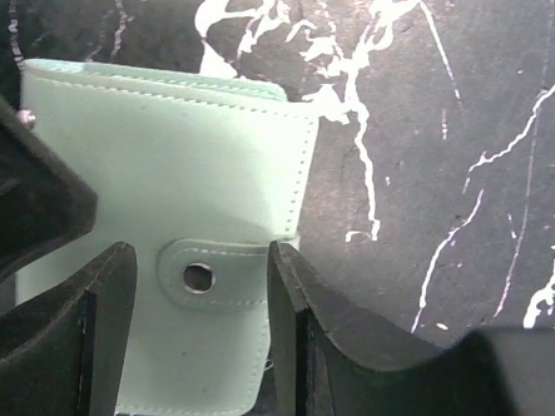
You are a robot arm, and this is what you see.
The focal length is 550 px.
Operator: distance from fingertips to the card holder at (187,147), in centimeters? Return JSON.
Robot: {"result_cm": 3.0}
